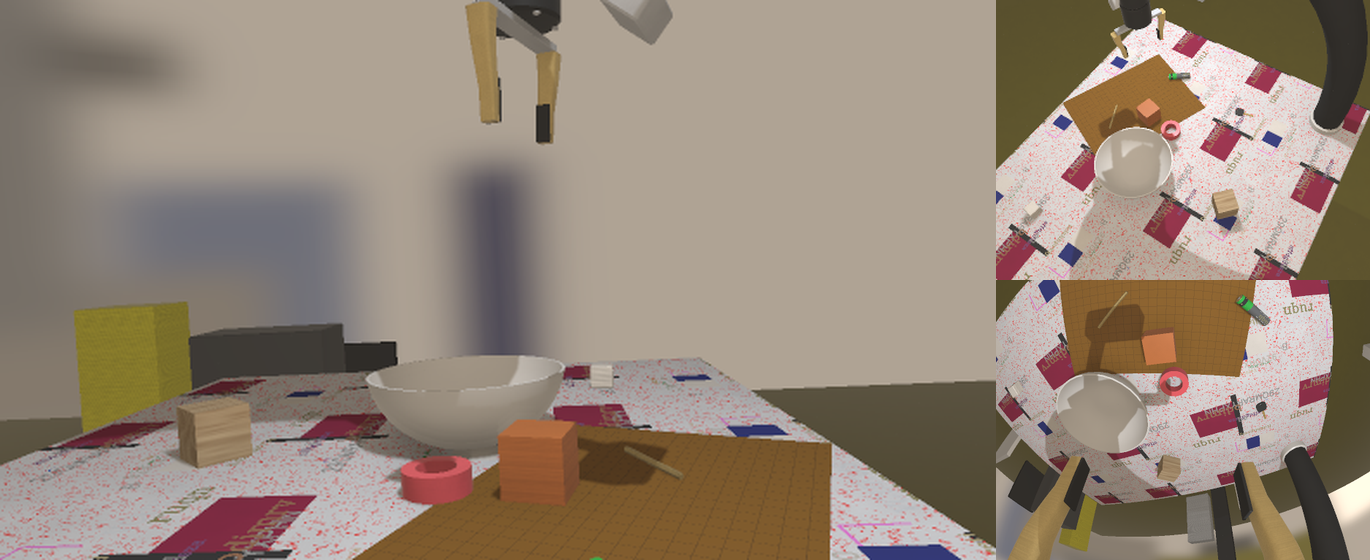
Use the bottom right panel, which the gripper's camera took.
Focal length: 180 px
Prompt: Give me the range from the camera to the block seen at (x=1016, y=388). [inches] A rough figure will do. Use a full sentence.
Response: The camera sees the block seen at (x=1016, y=388) at a depth of 12 in.

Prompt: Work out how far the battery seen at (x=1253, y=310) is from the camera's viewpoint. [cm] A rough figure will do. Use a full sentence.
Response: Seen from the camera, the battery seen at (x=1253, y=310) lies at a depth of 24 cm.

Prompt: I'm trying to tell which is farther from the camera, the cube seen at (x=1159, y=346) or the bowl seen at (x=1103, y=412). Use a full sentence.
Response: Out of the cube seen at (x=1159, y=346) and the bowl seen at (x=1103, y=412), the one further from the camera is the bowl.

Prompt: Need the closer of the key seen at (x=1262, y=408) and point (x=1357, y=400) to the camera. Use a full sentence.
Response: Looking at the key seen at (x=1262, y=408) and point (x=1357, y=400), what sits nearer the lens is the key seen at (x=1262, y=408).

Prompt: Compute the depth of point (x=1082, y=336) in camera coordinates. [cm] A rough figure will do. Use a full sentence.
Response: Point (x=1082, y=336) appears at a camera distance of 28 cm.

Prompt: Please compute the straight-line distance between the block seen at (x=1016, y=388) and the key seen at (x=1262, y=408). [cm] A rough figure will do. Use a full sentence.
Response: The direct distance between the block seen at (x=1016, y=388) and the key seen at (x=1262, y=408) works out to 60 cm.

